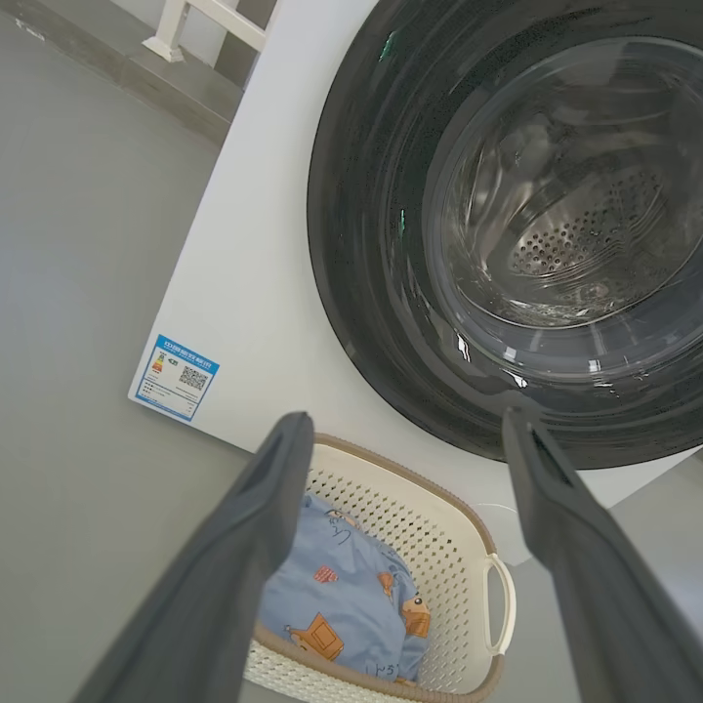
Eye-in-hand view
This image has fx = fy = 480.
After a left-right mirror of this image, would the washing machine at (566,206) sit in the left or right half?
Left

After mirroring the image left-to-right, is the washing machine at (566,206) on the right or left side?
Left

